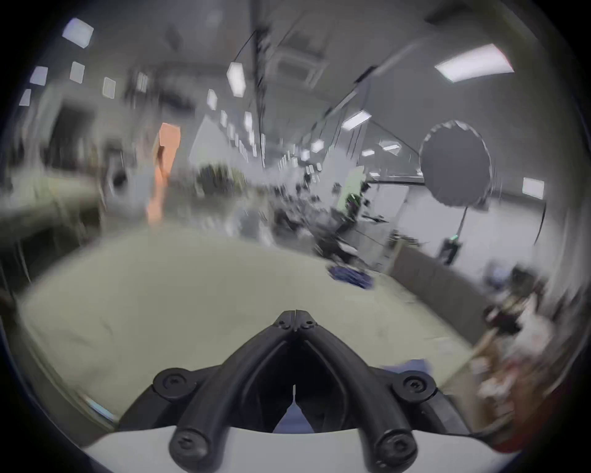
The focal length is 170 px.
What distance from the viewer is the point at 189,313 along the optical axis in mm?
387

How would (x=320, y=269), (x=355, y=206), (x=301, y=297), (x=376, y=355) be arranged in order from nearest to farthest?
(x=376, y=355)
(x=301, y=297)
(x=320, y=269)
(x=355, y=206)

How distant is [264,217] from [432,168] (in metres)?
4.09

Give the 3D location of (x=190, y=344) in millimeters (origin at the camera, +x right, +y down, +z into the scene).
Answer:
(-235, 240, 298)

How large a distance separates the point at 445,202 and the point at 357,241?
105.62 inches

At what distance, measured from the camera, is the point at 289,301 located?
63.8cm

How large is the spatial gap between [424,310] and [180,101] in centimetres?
809.5

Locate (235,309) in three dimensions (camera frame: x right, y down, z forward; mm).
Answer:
(-183, 221, 485)

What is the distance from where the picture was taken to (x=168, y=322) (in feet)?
1.05

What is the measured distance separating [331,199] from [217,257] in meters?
6.16

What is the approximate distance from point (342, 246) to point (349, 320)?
2.40 m

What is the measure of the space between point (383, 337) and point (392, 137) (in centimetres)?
855.0

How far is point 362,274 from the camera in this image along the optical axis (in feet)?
3.79

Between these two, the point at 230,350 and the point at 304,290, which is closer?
the point at 230,350

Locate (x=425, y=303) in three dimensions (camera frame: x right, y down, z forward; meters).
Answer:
(0.994, 0.506, 1.035)

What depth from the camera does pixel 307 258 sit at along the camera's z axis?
1238 millimetres

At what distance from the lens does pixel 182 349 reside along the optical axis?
0.902 feet

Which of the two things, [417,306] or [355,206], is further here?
[355,206]

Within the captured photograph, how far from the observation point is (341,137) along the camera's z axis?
5.99 m

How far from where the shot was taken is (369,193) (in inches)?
154.84

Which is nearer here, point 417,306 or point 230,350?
point 230,350

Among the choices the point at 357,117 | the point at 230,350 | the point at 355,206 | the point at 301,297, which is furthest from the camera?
the point at 357,117

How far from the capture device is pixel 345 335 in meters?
0.54
